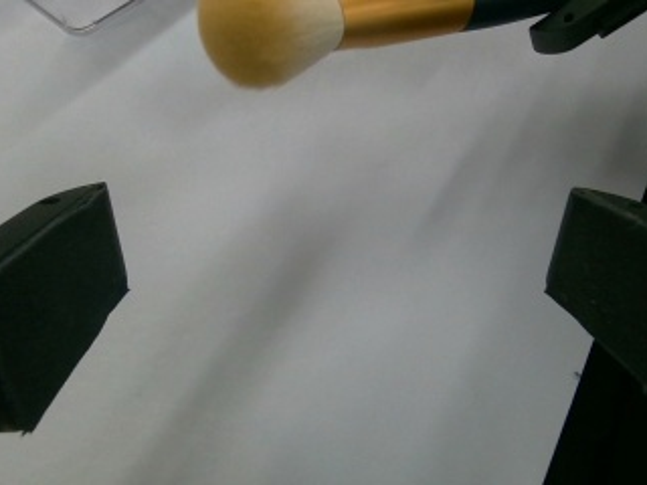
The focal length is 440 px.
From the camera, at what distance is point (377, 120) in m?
0.234

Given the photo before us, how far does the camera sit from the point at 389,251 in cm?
20.3

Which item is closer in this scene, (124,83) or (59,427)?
(59,427)

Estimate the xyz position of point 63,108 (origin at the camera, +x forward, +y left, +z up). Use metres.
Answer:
(0.198, 0.120, 0.062)

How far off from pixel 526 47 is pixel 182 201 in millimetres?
240

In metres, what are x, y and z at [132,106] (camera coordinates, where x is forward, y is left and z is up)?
(0.206, 0.091, 0.065)

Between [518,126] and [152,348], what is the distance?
22.6 cm

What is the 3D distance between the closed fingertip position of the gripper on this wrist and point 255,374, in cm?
8.7

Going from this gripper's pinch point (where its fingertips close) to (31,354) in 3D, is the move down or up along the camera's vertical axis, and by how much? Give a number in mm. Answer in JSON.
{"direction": "down", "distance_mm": 21}

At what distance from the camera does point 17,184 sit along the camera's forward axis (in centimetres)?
17.9

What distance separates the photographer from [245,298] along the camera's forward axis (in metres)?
0.180

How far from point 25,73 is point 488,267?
238 millimetres

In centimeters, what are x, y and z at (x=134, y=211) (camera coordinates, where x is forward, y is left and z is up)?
(18.5, 8.1, 1.3)

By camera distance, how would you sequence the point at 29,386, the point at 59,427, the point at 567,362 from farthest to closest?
the point at 567,362, the point at 59,427, the point at 29,386

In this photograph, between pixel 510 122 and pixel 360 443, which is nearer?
pixel 360 443

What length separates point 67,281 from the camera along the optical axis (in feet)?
0.235

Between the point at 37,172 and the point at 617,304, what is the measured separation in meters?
0.207

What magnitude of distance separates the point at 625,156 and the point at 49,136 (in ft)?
1.014

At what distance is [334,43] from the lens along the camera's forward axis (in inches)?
4.70

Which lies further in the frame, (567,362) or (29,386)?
(567,362)

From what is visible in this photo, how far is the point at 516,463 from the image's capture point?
0.578ft

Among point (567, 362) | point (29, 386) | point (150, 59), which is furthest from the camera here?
point (150, 59)

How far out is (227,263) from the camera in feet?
0.605

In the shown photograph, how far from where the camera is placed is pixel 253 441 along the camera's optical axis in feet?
0.521

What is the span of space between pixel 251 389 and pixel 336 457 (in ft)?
0.133

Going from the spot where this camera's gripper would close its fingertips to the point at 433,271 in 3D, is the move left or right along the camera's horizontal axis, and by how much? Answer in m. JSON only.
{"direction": "right", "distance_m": 0.049}

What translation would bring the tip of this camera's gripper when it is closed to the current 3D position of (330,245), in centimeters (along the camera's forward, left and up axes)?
(9.0, -0.1, -0.6)
